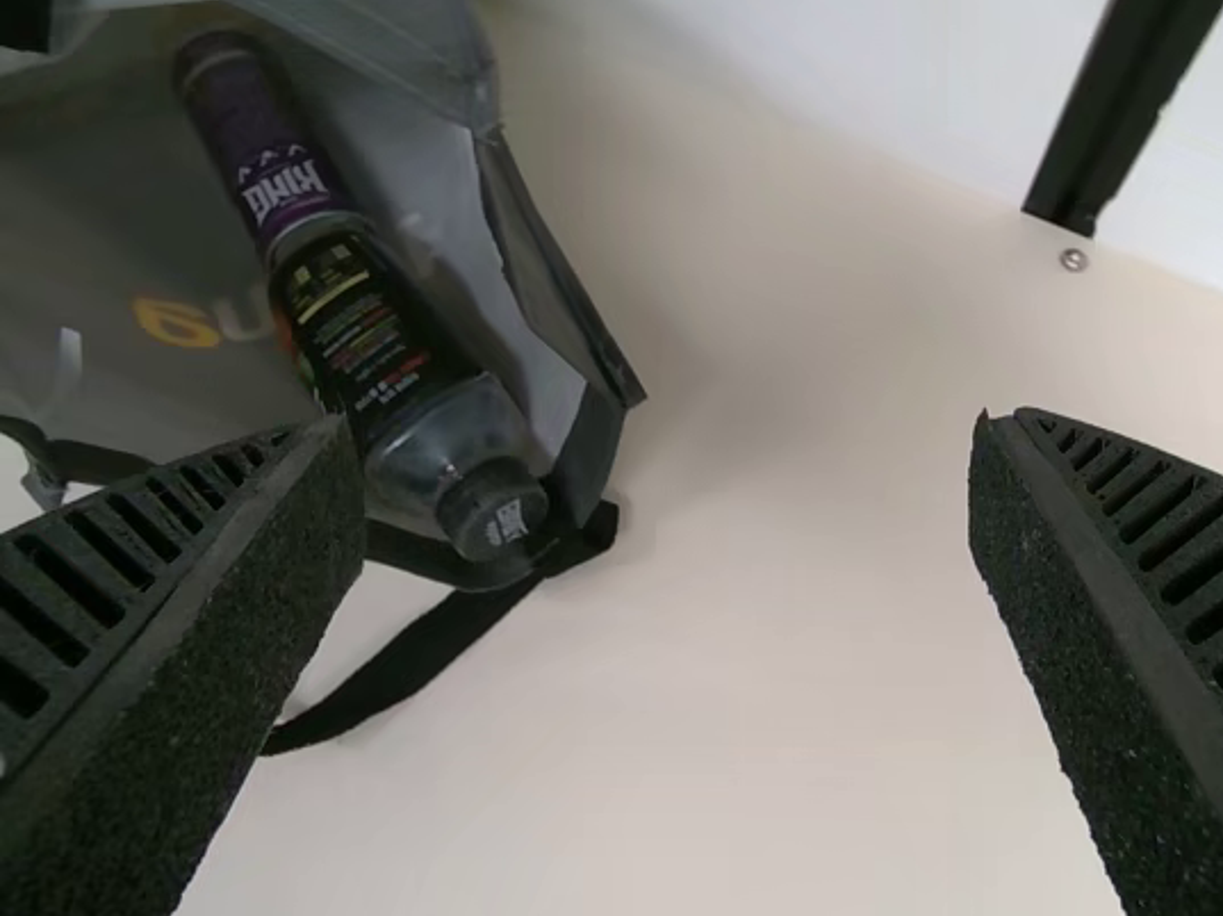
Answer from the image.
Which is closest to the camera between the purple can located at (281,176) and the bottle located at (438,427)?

The bottle

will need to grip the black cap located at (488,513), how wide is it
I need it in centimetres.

About 4.0cm

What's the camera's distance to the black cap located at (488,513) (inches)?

About 13.5in

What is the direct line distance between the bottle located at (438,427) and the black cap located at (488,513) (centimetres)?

About 4.0cm

